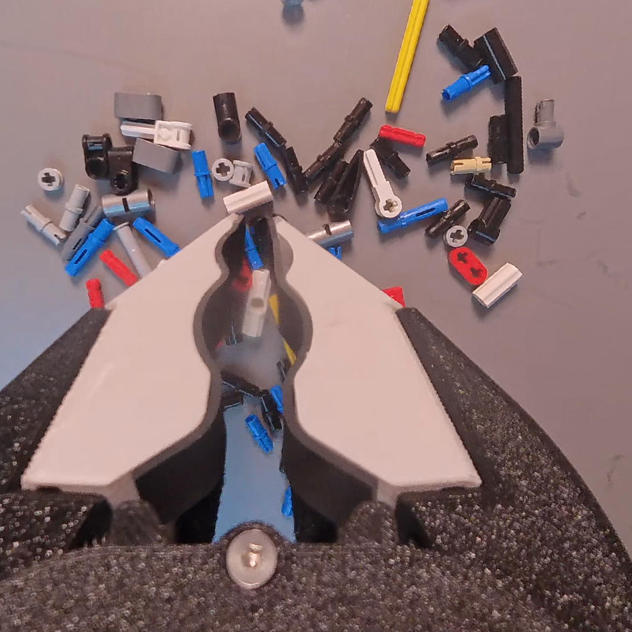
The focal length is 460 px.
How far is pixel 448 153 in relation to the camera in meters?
0.154

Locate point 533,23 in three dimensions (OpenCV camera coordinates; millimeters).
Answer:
(70, -96, 149)

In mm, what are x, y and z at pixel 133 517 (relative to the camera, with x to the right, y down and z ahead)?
(-24, 26, 60)

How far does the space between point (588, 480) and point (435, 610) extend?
180 mm

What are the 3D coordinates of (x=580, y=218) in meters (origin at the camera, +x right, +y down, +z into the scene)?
(0.091, -0.036, 0.170)

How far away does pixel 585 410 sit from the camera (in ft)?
0.634

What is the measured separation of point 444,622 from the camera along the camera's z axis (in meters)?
0.053

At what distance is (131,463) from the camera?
6.6 cm

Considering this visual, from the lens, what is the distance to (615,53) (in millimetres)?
154

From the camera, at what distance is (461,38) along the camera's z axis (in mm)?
143

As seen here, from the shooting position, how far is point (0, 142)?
0.139 metres

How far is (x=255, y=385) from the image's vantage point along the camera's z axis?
0.176m

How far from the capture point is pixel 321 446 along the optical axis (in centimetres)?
7.2

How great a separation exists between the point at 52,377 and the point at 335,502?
5.2 centimetres
